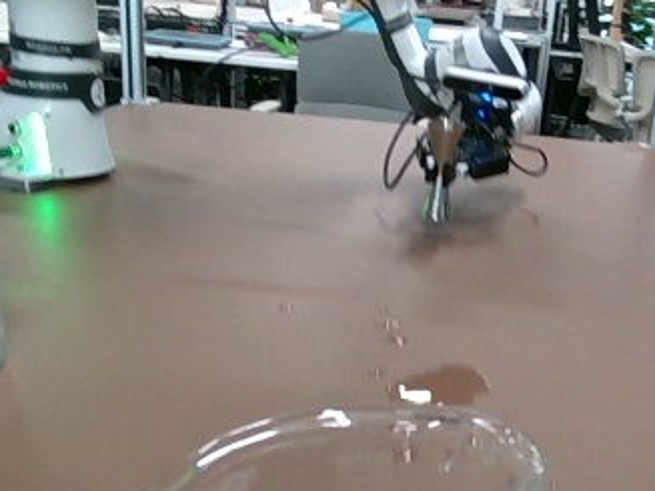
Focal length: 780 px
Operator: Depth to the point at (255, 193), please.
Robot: 1.137 m
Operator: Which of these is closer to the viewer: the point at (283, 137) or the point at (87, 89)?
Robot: the point at (87, 89)
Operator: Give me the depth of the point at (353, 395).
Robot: 0.608 m
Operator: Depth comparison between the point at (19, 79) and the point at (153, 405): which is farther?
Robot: the point at (19, 79)
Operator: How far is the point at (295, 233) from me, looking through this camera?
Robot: 0.976 m
